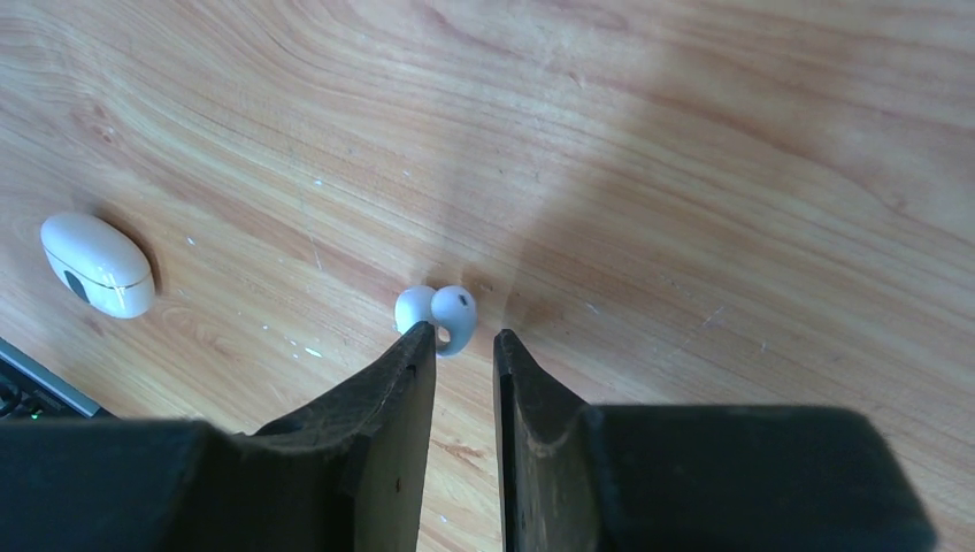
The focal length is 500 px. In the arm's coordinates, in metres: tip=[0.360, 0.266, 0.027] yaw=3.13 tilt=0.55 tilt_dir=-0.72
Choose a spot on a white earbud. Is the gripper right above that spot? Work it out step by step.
White earbud: at (445, 307)
Where the gripper would land: (462, 332)
Gap right in the image ~ -0.006 m
Gap up in the image ~ 0.007 m
Image right, in the arm's axes = (cos(yaw), sin(yaw)) = (cos(3.13), sin(3.13)) = (-1.000, 0.012)
Image up, in the arm's axes = (-sin(yaw), cos(yaw)) = (-0.012, -1.000)
Move = gap right * image right + gap up * image up = -0.006 * (-1.000, 0.012) + 0.007 * (-0.012, -1.000) = (0.006, -0.007) m
New position = tip + move = (0.360, 0.266) + (0.006, -0.007) = (0.366, 0.259) m
Length of the move = sqrt(0.006**2 + (-0.007)**2) = 0.009 m
Lined up (within 0.02 m)? 0.009 < 0.02, so yes
